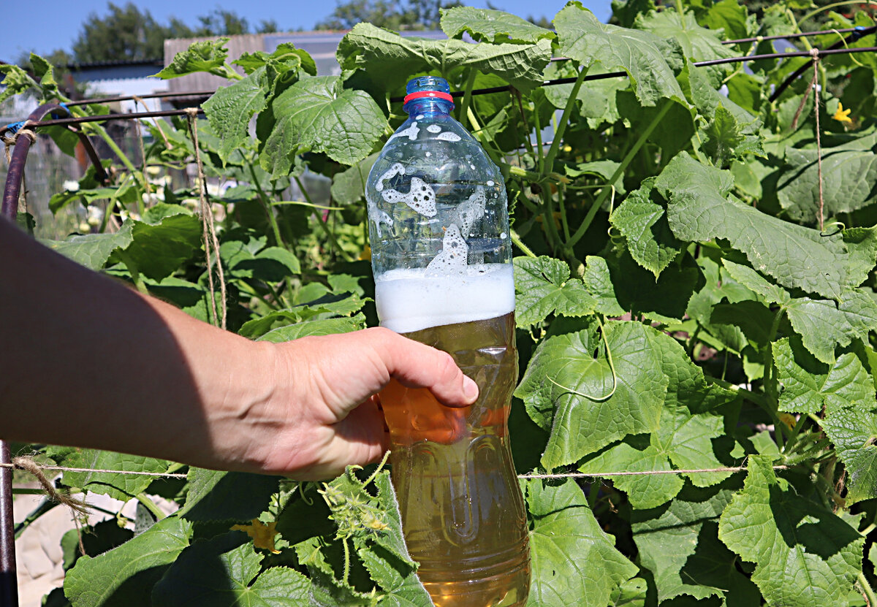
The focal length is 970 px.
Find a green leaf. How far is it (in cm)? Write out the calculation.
Location: (439, 56)
Edges: (338, 51), (547, 63)
Apparent size = √((547 - 338)² + (63 - 51)²) = 209 px
True size ≈ 15.6 cm
Depth = focal length × true size / apparent size = 970 × 15.6 / 209 = 72.4 cm
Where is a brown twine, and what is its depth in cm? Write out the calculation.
Location: (652, 471)
Edges: (517, 476), (786, 468)
Apparent size = √((786 - 517)² + (476 - 468)²) = 269 px
True size ≈ 20.2 cm
Depth = focal length × true size / apparent size = 970 × 20.2 / 269 = 72.8 cm
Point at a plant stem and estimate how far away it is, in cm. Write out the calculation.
Location: (617, 174)
Edges: (568, 247), (668, 99)
Apparent size = √((668 - 568)² + (247 - 99)²) = 179 px
True size ≈ 14.6 cm
Depth = focal length × true size / apparent size = 970 × 14.6 / 179 = 79.1 cm
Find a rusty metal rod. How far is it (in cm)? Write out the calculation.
Location: (109, 117)
Edges: (25, 123), (202, 109)
Apparent size = √((202 - 25)² + (123 - 109)²) = 178 px
True size ≈ 15.2 cm
Depth = focal length × true size / apparent size = 970 × 15.2 / 178 = 82.8 cm
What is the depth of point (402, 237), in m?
0.753
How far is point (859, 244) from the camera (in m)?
0.765
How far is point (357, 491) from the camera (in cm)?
59.0
